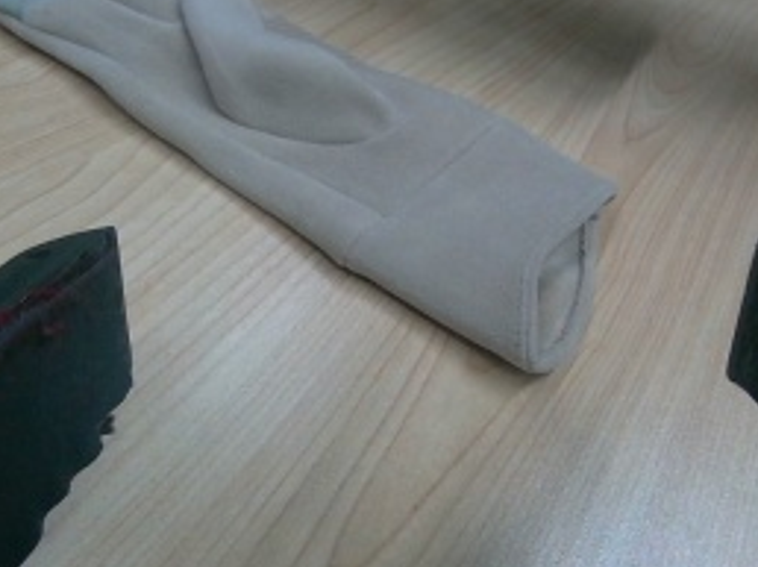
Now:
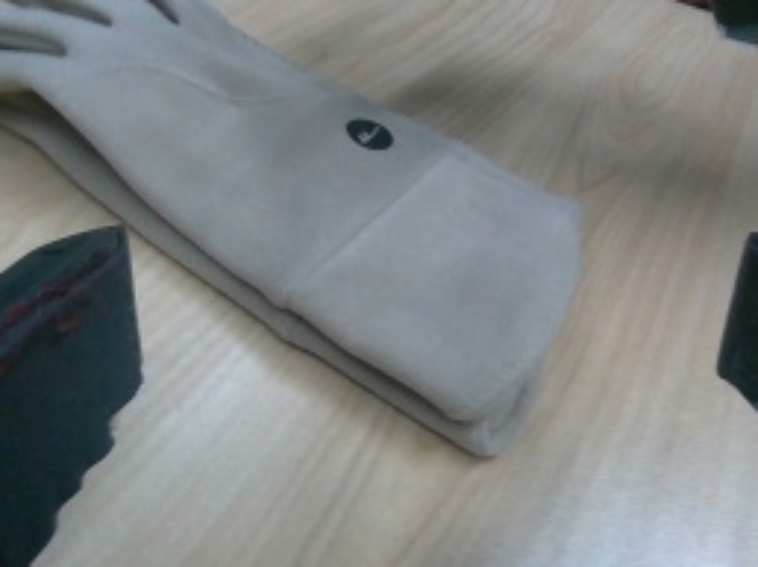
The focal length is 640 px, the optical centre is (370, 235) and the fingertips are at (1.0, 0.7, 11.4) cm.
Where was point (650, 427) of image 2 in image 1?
[693, 361]
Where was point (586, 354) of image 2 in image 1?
[631, 292]
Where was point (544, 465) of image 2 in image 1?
[591, 391]
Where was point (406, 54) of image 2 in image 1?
[457, 4]
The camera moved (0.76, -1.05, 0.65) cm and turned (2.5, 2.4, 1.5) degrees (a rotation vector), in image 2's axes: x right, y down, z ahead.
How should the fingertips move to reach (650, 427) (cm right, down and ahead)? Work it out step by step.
In image 1: (693, 361)
Lens distortion: small
With the camera's turn undone = (693, 361) rotated by (-2.5, -2.4, -1.5) degrees = (666, 379)
Parallax in y = 379 - 427 = -48 px
Pixels from centre = 379 - 235 = 144 px
Depth = (focal length · move down - pixels from centre · move ahead) / parallax = (640 · (-1.05) - 144 · 0.65) / (-48) = (-672 - 93.6) / (-48) = -765.6 / (-48) = 16.0 cm
Right of the camera = (x - centre x) · depth / focal length = (650 - 370) · 16.0 / 640 = 7.0 cm
Down from the camera = (y - centre y) · depth / focal length = (427 - 235) · 16.0 / 640 = 4.8 cm
Offset = (right, down, depth) - fingertips = (7.0, 4.8, 16.0) - (1.0, 0.7, 11.4) = (6.0, 4.1, 4.6) cm
Between the fingers? no
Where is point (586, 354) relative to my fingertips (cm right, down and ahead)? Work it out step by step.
In image 1: (631, 292)
Lens distortion: small
With the camera's turn undone = (631, 292) rotated by (-2.5, -2.4, -1.5) degrees = (603, 313)
Parallax in y = 313 - 354 = -41 px
Pixels from centre = 313 - 235 = 78 px
Depth = (focal length · move down - pixels from centre · move ahead) / parallax = (640 · (-1.05) - 78 · 0.65) / (-41) = (-672 - 50.7) / (-41) = -722.7 / (-41) = 17.6 cm
Right of the camera = (x - centre x) · depth / focal length = (586 - 370) · 17.6 / 640 = 5.9 cm
Down from the camera = (y - centre y) · depth / focal length = (354 - 235) · 17.6 / 640 = 3.3 cm
Offset = (right, down, depth) - fingertips = (5.9, 3.3, 17.6) - (1.0, 0.7, 11.4) = (4.9, 2.6, 6.2) cm
Between the fingers? no
